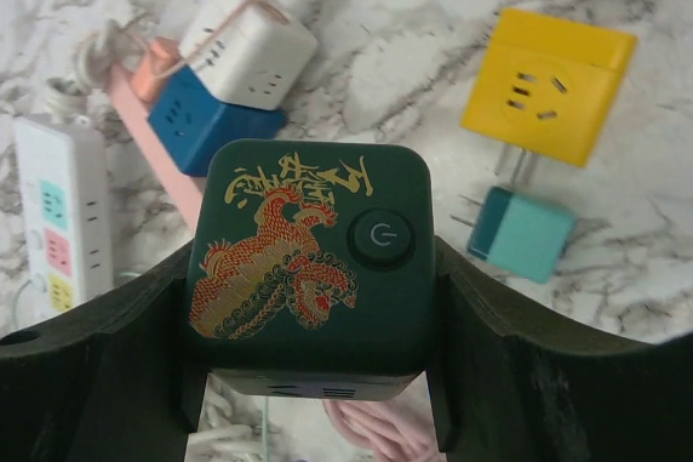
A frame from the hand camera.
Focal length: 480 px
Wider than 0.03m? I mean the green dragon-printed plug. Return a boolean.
True
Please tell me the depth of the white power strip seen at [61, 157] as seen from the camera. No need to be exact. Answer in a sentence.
The z-distance from the camera to the white power strip seen at [61, 157] is 0.35m.
